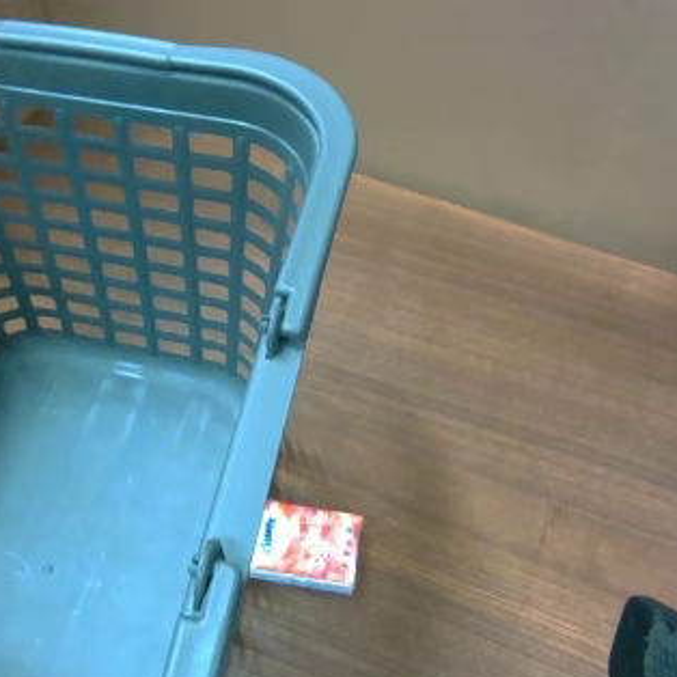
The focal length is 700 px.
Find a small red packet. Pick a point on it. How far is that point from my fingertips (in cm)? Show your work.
Where the fingertips would meet: pixel (258, 638), depth ≈ 9.5 cm
Small red packet: pixel (309, 537), depth ≈ 47.7 cm
Forward = object depth - fingertip depth = 47.7 - 9.5 = 38.2 cm
Right of the fingertips ≈ 3.1 cm
Down from the fingertips ≈ 6.7 cm
Total distance = √(forward² + right² + down²) = √(38.2² + 3.1² + 6.7²) = 38.9 cm
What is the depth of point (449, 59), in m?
0.601
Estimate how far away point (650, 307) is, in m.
0.627
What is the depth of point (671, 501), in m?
0.525
